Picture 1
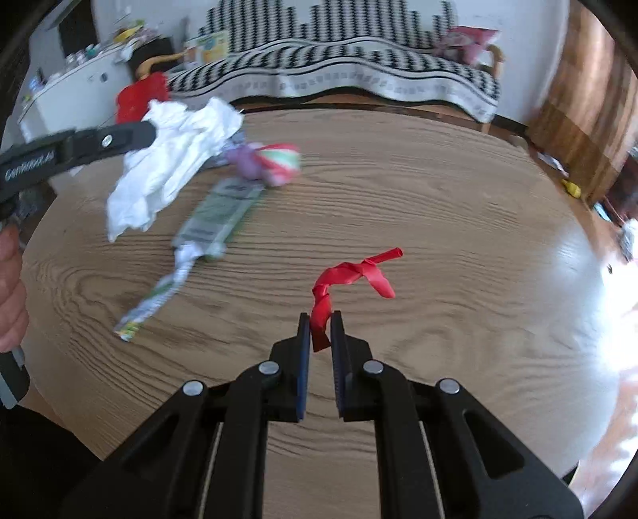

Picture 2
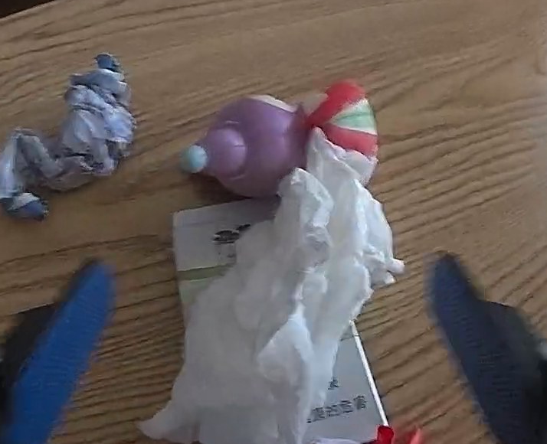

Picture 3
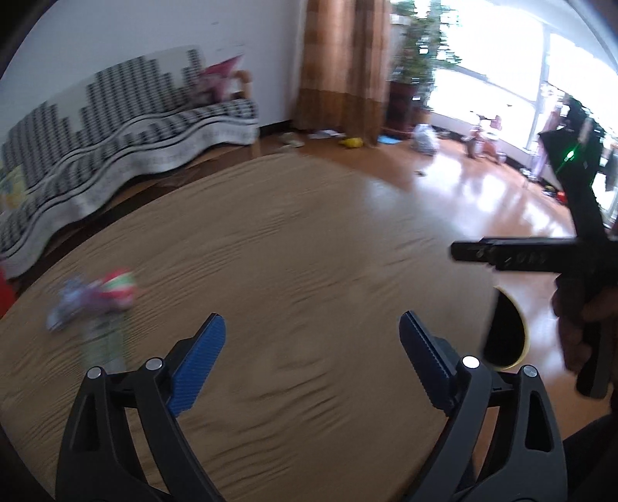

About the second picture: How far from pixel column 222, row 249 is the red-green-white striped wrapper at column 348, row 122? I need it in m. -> 0.063 m
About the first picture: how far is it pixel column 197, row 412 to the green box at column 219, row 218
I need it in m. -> 0.185 m
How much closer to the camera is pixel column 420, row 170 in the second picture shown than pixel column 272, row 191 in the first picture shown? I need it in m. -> 0.039 m
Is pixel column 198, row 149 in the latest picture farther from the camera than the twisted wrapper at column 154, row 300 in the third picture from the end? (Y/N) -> Y
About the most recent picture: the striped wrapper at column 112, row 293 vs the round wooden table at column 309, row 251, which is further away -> the round wooden table
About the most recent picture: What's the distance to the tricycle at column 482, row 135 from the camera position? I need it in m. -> 1.880 m
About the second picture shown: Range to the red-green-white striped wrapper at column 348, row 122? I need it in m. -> 0.159 m
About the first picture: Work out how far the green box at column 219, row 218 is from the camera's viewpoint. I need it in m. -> 0.209 m
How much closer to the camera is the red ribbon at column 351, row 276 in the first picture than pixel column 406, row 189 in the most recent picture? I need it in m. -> 1.172 m
